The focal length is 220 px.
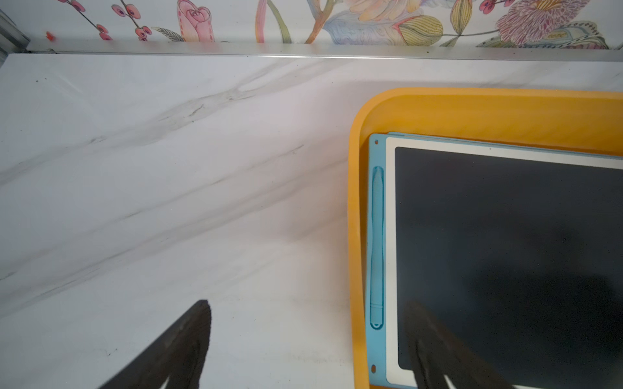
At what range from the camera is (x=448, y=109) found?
0.637ft

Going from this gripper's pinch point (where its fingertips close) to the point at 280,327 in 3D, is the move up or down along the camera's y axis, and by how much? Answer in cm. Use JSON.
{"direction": "down", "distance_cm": 6.1}

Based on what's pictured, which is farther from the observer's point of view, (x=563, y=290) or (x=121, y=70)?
(x=121, y=70)

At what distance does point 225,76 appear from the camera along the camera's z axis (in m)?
0.275

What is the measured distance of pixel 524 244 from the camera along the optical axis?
7.34 inches

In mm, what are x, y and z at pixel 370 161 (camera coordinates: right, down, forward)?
(56, -24, 199)

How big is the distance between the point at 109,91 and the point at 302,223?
28.4 cm

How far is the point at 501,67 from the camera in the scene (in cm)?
27.9

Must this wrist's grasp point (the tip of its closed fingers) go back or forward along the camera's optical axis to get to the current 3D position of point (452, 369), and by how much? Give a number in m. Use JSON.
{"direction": "back", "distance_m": 0.031}

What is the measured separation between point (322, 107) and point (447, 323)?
22.8 centimetres

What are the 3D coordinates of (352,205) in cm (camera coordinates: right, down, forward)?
(3.1, 1.0, 15.1)

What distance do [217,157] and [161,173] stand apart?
2.38 inches

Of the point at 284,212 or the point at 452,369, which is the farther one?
the point at 284,212

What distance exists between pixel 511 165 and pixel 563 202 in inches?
1.99

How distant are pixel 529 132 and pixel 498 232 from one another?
0.112 metres

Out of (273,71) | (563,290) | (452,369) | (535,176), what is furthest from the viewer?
(273,71)

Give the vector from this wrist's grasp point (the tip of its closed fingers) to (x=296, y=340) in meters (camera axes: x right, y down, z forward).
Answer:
(-0.011, 0.069, 0.090)

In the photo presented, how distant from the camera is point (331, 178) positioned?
23.2 cm

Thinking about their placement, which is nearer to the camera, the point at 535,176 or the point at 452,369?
the point at 452,369

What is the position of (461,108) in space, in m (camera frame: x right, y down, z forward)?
(0.136, -0.068, 0.194)

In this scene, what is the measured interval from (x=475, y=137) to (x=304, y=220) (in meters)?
0.193

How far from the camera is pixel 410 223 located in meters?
0.186

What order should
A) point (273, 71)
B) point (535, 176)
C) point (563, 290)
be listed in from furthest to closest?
point (273, 71), point (535, 176), point (563, 290)

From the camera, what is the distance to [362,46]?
309 millimetres

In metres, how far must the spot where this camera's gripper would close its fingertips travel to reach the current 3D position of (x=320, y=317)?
0.110

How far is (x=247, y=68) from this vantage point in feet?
0.918

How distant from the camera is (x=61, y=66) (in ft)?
0.923
